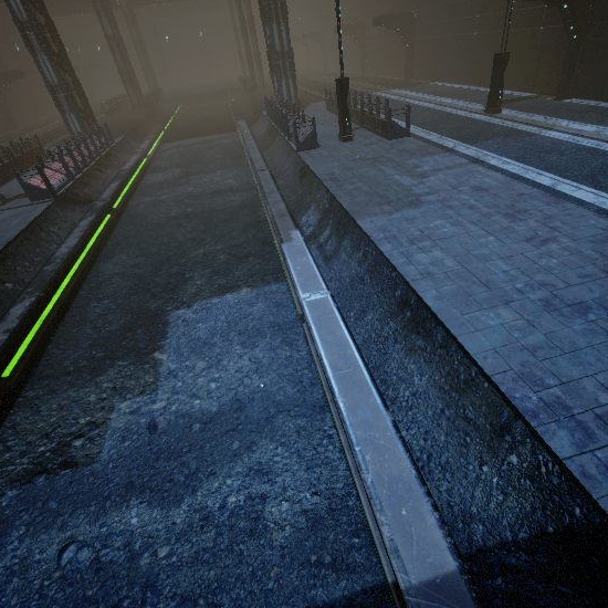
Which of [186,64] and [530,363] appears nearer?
[530,363]

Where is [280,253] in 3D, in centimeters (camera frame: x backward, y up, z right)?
(-1018, 146, -66)

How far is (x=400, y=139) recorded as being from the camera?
15.1 m

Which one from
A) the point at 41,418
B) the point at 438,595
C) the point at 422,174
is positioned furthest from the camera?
the point at 422,174

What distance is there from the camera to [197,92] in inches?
1946

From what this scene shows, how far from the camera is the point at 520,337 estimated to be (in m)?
5.13

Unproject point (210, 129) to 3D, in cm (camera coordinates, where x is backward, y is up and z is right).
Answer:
(-2978, 1461, -773)

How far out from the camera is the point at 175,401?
663 centimetres

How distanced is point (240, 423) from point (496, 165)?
10993mm

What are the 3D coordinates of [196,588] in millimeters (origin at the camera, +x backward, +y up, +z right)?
(-4286, -3337, -1253)

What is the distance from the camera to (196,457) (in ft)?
18.6

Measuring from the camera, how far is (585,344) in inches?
191

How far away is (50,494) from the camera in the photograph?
5.56 meters

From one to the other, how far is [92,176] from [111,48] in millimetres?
27596

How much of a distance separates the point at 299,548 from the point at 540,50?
84.3 feet

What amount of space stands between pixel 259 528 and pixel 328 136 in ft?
56.0

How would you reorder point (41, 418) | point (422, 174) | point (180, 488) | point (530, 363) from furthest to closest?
point (422, 174), point (41, 418), point (180, 488), point (530, 363)

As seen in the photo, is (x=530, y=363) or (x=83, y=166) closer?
(x=530, y=363)

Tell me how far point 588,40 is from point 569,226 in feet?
50.9

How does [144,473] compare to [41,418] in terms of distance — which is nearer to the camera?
[144,473]

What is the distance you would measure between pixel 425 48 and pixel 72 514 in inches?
1434

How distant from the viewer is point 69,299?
33.1 ft

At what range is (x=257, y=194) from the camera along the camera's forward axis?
1523 cm
